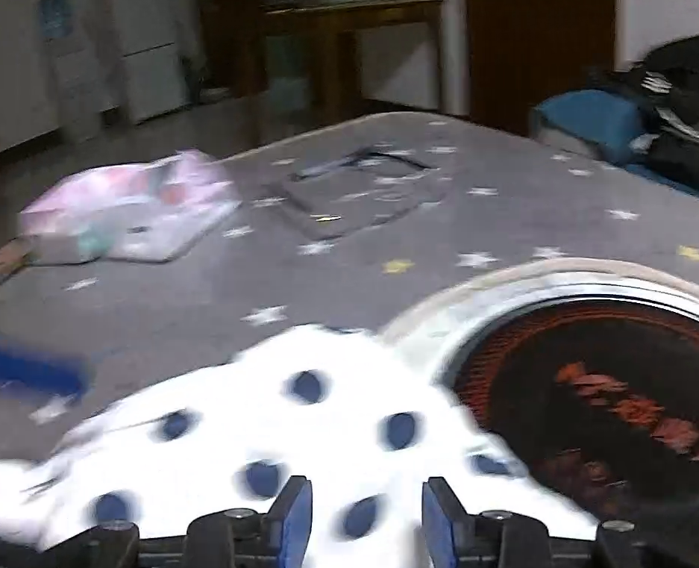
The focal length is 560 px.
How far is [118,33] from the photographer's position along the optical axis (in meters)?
3.896

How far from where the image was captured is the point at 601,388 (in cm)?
28.1

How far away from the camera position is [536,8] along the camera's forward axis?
91.18 inches

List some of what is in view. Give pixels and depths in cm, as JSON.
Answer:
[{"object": "desk", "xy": [515, 210], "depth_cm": 47.7}]

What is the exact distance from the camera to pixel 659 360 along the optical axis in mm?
295

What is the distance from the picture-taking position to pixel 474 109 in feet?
8.915

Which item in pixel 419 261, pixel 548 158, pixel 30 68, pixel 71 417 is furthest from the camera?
pixel 30 68

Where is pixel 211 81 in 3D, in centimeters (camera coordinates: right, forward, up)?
(-122.4, 465.5, 183.1)

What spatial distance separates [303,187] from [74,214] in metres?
0.231

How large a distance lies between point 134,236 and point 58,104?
4.589 meters

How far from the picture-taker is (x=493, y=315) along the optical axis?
350 mm

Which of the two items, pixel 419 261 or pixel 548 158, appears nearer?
pixel 419 261

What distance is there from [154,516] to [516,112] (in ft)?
9.314

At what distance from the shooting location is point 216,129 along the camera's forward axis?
3690 millimetres

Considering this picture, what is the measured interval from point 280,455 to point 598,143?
4.434 ft

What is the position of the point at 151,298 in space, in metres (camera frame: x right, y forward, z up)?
(-0.151, 0.407, -0.009)

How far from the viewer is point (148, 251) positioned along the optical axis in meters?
0.457

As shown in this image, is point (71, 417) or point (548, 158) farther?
point (548, 158)
